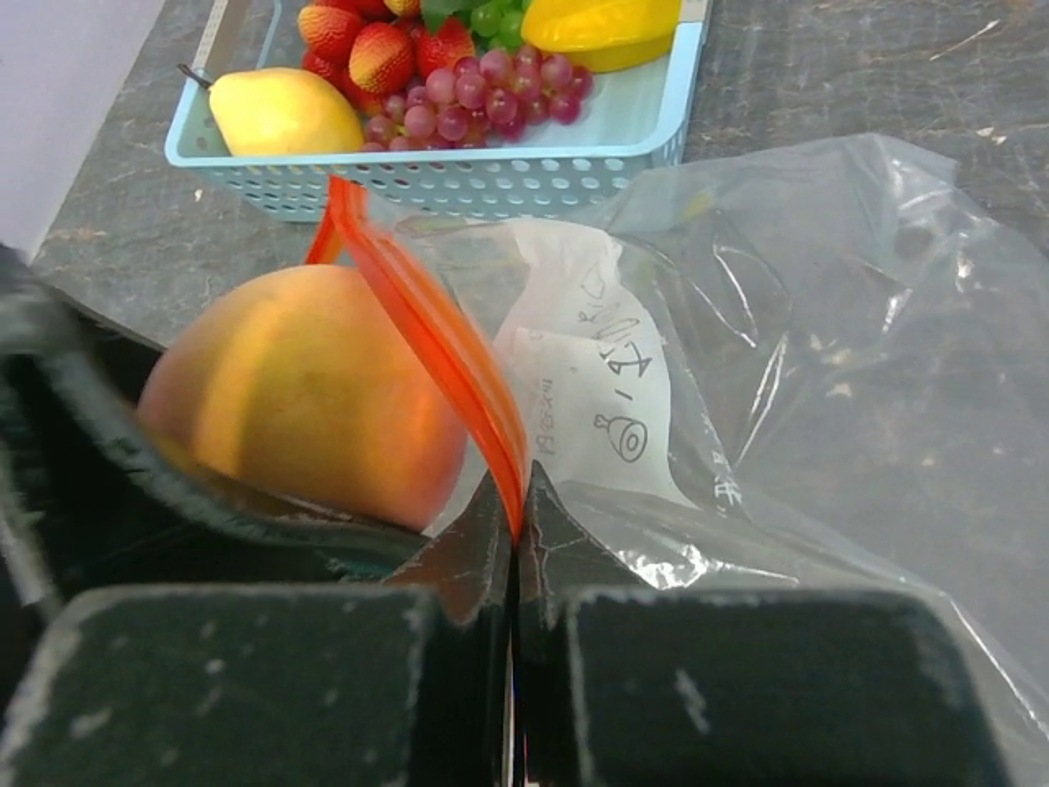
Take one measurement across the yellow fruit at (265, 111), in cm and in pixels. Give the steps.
Actual span: about 8.0 cm
Edge pixels: (212, 111), (353, 111)
Span in pixels = 353 - 212 = 141 px
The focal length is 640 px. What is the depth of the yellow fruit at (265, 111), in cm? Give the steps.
Distance = focal length * actual span / span in pixels = 640 * 8.0 / 141 = 36.3 cm
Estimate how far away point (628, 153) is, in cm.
26.2
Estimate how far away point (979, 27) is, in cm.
31.4
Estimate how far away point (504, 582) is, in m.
0.08
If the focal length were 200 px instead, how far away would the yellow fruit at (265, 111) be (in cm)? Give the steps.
Distance = focal length * actual span / span in pixels = 200 * 8.0 / 141 = 11.3 cm
